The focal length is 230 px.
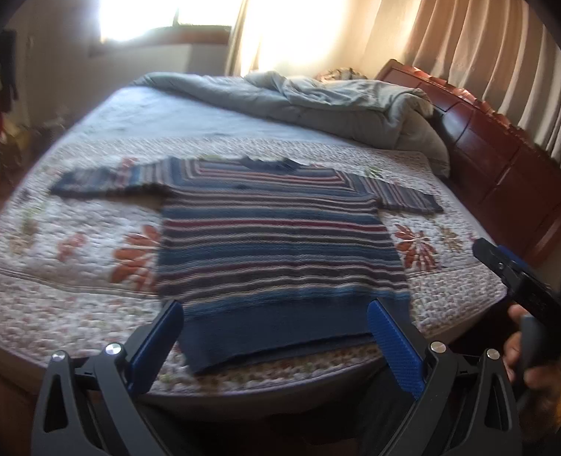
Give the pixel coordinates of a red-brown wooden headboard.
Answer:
[498, 161]

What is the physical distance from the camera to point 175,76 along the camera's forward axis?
106.5 centimetres

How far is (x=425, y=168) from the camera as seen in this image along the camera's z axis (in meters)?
0.941

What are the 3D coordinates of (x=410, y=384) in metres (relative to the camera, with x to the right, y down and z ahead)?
(0.053, 0.062, 0.064)

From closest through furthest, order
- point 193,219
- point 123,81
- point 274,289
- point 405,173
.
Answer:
point 274,289
point 193,219
point 405,173
point 123,81

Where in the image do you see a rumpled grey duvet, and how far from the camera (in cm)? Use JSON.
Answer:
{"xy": [313, 101], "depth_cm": 94.8}

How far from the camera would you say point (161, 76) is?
1.084 meters

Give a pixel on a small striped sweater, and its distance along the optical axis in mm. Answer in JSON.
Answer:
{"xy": [276, 242], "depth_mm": 434}

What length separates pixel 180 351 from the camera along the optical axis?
0.259 m

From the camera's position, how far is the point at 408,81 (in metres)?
1.243

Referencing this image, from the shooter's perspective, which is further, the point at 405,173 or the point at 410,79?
the point at 410,79

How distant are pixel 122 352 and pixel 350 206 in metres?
0.569

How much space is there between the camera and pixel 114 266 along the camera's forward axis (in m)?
0.310

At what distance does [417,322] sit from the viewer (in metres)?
0.372

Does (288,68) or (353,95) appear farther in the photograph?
(288,68)

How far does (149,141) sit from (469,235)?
1254mm

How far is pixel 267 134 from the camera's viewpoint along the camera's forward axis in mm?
886

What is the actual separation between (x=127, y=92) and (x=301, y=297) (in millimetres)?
1564

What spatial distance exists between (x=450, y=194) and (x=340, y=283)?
921mm

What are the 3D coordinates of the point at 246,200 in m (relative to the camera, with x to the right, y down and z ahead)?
(-0.076, -0.061, 0.503)
